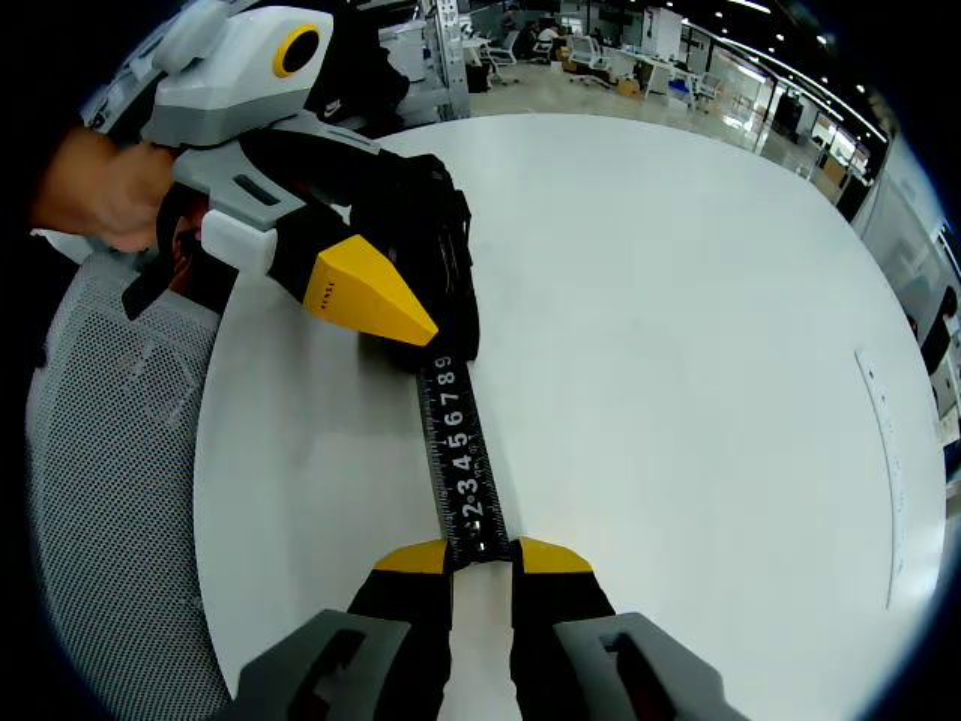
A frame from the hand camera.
> How wide is the black tape measure, for grasping purposes? (in inches)
0.9
